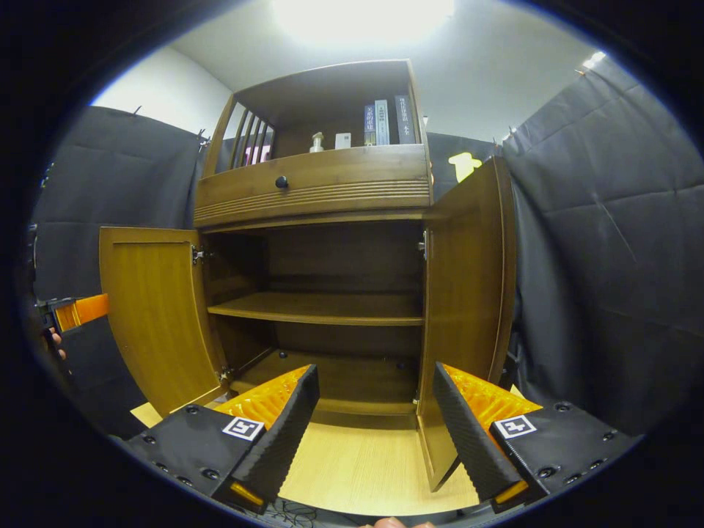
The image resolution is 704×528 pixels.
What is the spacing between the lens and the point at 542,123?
612mm

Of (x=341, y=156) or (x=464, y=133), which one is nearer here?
(x=341, y=156)

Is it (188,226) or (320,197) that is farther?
(188,226)

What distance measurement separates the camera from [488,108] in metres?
1.05

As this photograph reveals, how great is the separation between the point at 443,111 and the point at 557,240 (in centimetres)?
117.3

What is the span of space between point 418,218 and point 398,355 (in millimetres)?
586

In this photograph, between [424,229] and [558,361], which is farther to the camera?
[558,361]

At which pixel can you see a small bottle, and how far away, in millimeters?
(317, 142), 619 millimeters

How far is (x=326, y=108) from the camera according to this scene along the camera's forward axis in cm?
64.6

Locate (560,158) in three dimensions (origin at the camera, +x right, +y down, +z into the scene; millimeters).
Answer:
(819, -501, 570)

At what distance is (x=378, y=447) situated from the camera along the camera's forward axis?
0.40 meters

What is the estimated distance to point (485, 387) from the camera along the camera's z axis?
93 mm

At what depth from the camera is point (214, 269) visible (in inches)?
21.41

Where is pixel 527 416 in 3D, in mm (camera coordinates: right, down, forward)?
(66, 67, 52)

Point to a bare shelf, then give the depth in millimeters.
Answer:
(323,309), 510 millimeters

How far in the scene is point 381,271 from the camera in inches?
28.22

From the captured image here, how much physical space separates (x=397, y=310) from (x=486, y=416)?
1.343 ft

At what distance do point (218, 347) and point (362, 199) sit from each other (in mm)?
550

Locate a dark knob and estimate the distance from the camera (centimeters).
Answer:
(281, 182), 42.1 centimeters

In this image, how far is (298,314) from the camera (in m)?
0.47

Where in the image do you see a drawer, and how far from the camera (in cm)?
(315, 183), 41.9 cm
